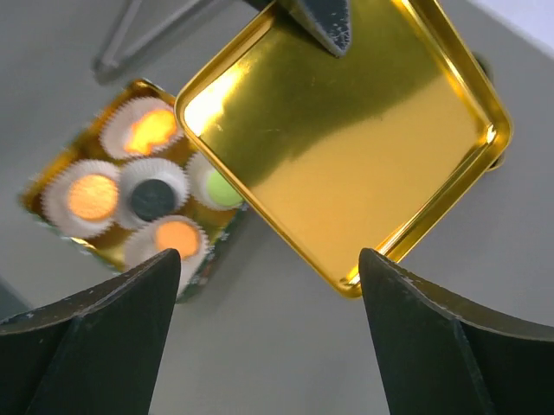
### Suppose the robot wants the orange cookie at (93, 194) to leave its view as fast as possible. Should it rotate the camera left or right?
right

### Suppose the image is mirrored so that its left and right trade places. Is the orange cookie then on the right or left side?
right

